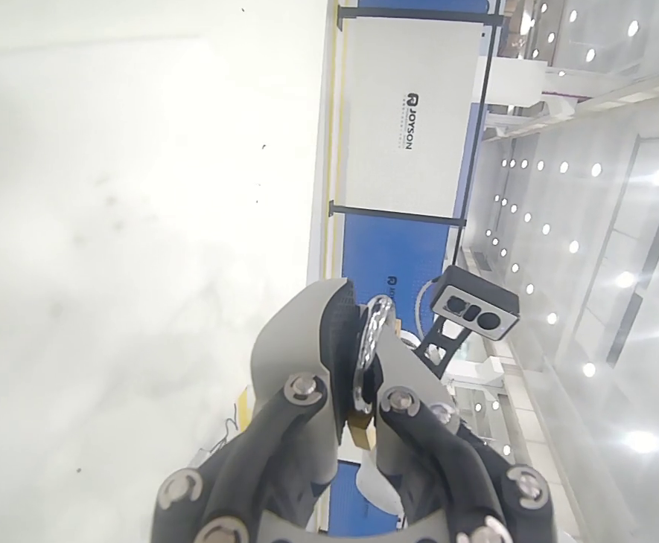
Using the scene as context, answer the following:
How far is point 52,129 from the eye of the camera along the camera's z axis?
0.20 m

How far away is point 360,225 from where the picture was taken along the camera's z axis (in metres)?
3.28

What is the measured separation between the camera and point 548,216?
599.4 centimetres

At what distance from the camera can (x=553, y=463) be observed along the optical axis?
15.920 feet

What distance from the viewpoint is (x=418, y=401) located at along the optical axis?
88 mm

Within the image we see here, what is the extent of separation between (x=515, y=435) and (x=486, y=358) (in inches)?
62.75

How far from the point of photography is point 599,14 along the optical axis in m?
4.70

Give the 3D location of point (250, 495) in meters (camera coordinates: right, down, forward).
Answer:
(-0.015, 0.042, 0.064)

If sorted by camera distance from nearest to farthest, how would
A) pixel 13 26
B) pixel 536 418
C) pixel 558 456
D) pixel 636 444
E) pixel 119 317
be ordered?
pixel 13 26 < pixel 119 317 < pixel 636 444 < pixel 558 456 < pixel 536 418

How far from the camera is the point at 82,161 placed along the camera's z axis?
218 millimetres

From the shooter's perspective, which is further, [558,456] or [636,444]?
[558,456]

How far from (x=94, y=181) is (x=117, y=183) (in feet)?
0.06

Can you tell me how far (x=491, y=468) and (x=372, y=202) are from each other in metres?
3.15

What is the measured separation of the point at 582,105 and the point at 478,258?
3.20m

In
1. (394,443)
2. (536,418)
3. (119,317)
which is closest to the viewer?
(394,443)

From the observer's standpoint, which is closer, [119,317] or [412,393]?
[412,393]

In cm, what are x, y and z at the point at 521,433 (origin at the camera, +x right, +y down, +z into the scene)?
(310.1, 260.3, 520.4)

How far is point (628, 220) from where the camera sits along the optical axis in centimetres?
441.2

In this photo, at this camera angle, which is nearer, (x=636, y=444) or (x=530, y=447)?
(x=636, y=444)

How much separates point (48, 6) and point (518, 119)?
6.78m

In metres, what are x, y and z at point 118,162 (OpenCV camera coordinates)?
(-0.134, -0.068, 0.242)

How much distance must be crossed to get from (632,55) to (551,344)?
4.16 metres

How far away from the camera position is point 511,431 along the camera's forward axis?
17.836ft
